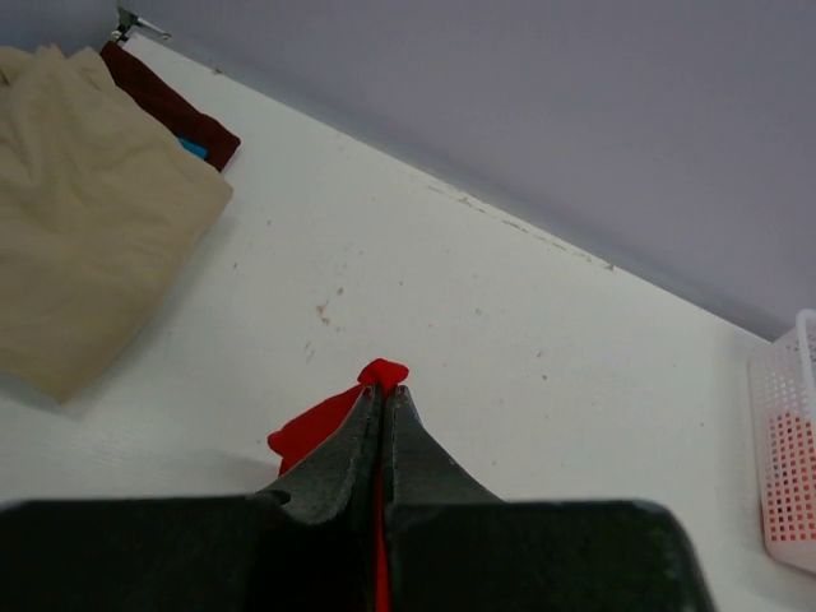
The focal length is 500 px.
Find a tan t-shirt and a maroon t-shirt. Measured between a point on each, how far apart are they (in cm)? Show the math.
Tan t-shirt: pixel (89, 217), depth ≈ 37.7 cm
Maroon t-shirt: pixel (172, 112), depth ≈ 49.5 cm
Difference across the image ≈ 12.7 cm
Depth difference = 49.5 − 37.7 = 11.8 cm
Total distance = √(difference across the image² + depth difference²) = √(12.7² + 11.8²) = 17.3 cm
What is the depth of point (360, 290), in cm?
53.2
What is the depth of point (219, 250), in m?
0.489
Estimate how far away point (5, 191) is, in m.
0.343
